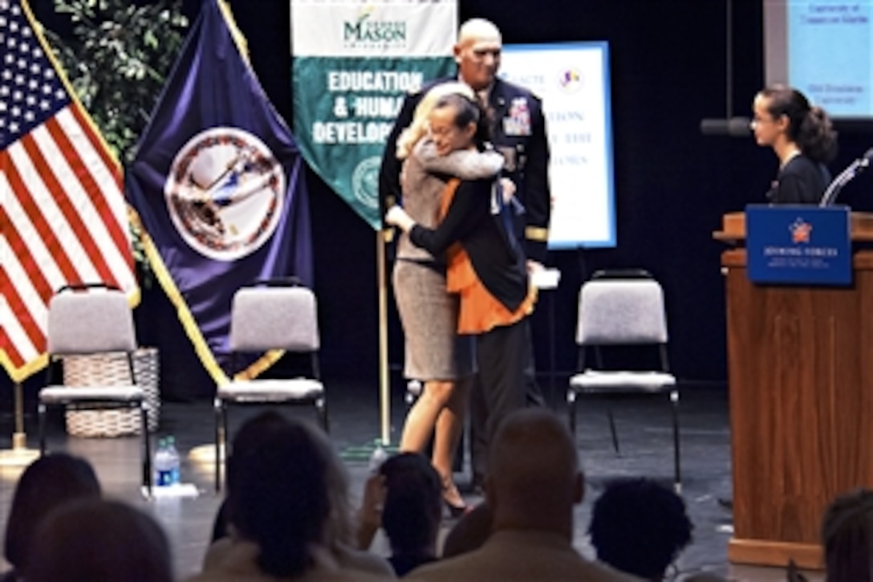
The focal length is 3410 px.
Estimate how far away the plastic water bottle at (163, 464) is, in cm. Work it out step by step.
Opposite edges: (162, 437), (163, 486)
Actual size ~ 20.4 cm
Apparent size = sqrt((163 - 162)**2 + (486 - 437)**2) = 49 px
Distance = focal length * actual size / apparent size = 3410 * 20.4 / 49 = 1419.7 cm
